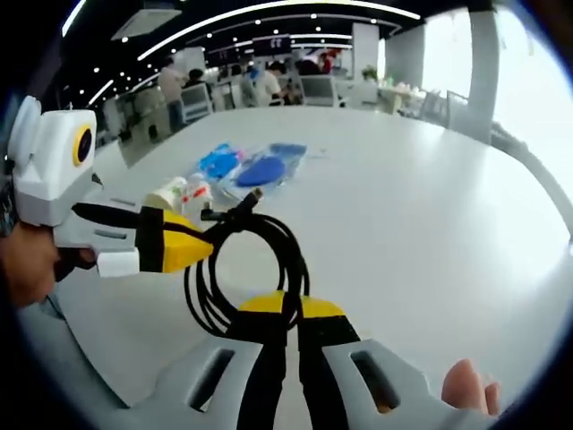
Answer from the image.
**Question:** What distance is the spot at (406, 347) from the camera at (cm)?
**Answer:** 13.3 centimetres

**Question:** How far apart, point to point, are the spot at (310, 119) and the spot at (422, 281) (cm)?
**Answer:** 67.5 centimetres

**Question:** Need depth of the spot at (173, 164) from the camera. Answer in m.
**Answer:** 0.486 metres

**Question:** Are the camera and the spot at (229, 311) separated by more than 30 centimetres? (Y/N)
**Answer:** N

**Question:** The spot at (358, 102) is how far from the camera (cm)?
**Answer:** 250.0 centimetres

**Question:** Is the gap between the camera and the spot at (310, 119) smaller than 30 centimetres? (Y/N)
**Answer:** N

